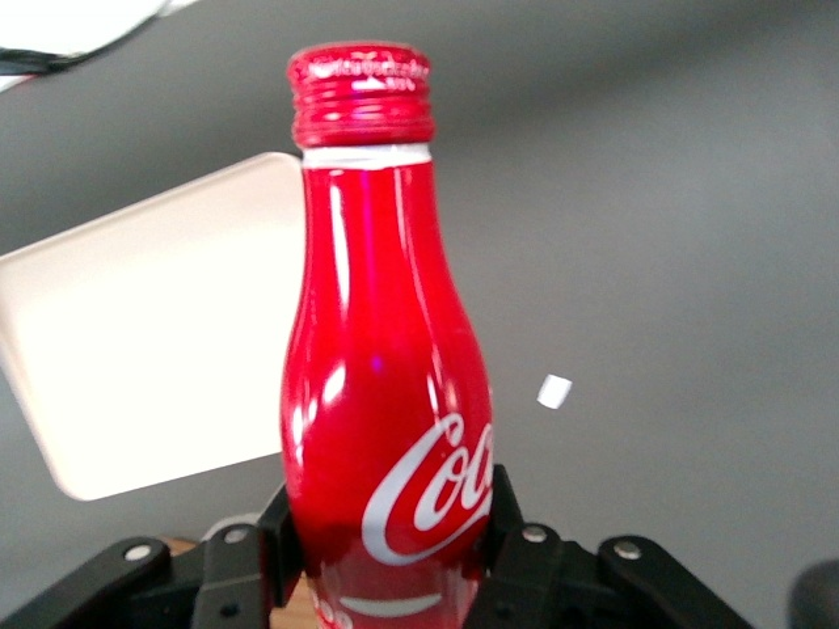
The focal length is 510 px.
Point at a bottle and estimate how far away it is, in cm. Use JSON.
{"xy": [386, 413], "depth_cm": 9.8}
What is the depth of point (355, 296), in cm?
9.7
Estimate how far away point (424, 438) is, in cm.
10.1
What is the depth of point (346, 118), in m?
0.090
